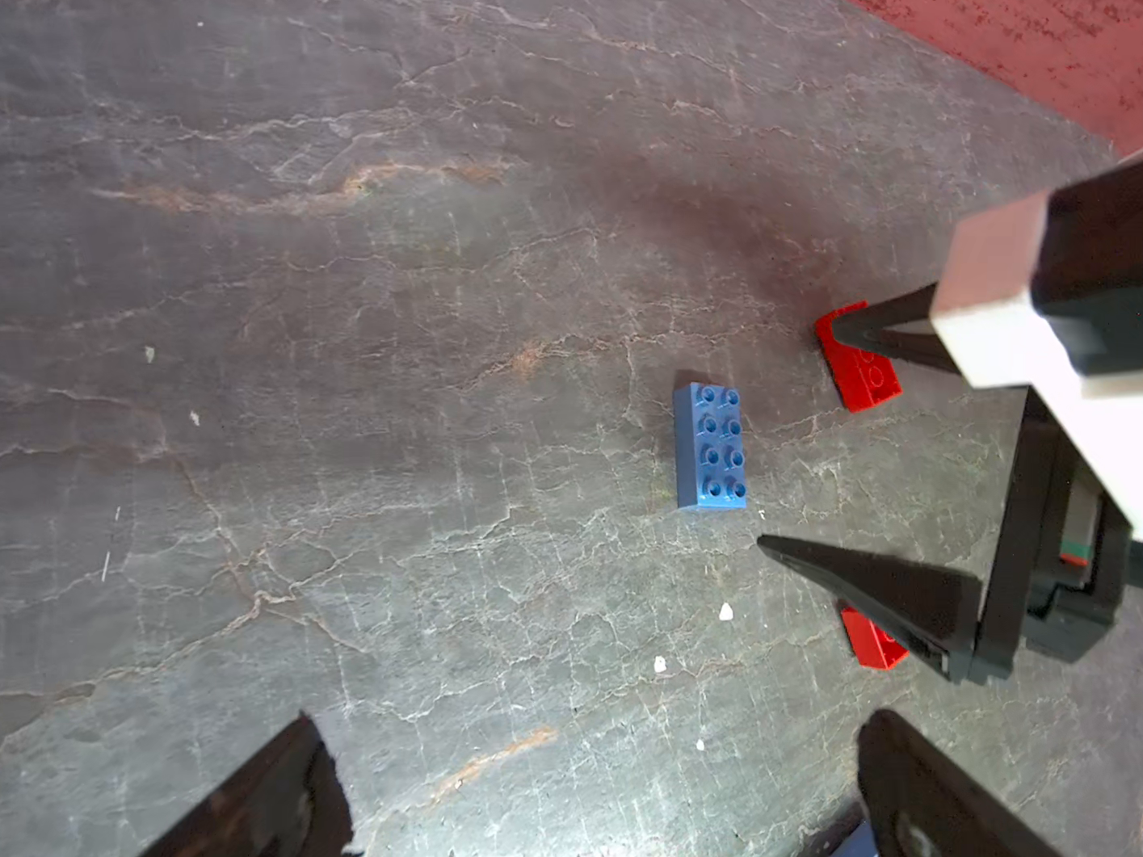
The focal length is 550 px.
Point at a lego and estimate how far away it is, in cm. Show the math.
Position in the image: (710, 447)
Edge pixels: (707, 383), (713, 509)
Span in the image = √((713 - 707)² + (509 - 383)²) = 126 px
True span ≈ 6.4 cm
Distance from the camera = focal length · true span / span in the image = 550 · 6.4 / 126 = 27.9 cm
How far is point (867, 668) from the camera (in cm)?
33.2
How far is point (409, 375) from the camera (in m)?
0.26
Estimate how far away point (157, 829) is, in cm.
18.8
